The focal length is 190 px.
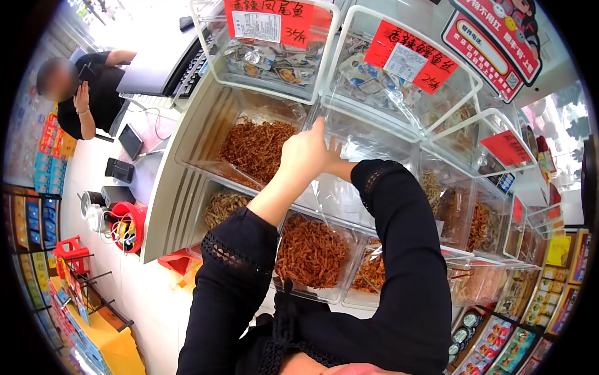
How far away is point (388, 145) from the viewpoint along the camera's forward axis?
0.543 metres

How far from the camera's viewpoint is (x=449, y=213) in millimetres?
585

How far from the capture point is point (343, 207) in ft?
1.790

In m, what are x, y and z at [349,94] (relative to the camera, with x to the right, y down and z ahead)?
(0.136, -0.253, 0.476)

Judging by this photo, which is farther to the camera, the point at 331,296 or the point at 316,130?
the point at 331,296

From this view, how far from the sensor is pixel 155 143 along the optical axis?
47.5 cm

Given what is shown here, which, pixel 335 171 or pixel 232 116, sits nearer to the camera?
pixel 335 171

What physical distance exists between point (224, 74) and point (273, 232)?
1.574ft

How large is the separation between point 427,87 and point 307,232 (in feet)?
1.919

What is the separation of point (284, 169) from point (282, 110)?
388 mm

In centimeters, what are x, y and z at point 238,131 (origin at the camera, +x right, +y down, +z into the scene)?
(-21.7, -19.9, 64.7)

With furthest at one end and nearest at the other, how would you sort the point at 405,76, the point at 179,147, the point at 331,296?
the point at 331,296 → the point at 179,147 → the point at 405,76

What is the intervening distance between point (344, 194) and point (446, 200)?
45.4cm

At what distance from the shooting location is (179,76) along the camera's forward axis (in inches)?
12.87

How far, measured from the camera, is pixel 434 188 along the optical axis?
0.629 meters

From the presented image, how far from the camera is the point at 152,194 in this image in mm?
374

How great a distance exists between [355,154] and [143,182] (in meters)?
0.711

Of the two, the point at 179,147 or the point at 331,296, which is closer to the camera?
the point at 179,147

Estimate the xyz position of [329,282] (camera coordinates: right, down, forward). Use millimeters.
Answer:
(113, 356, 659)

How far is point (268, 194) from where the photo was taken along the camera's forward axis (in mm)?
264

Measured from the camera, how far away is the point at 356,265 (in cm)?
64.1

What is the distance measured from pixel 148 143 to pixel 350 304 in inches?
34.50

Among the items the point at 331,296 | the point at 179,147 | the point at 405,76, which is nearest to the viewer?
the point at 405,76
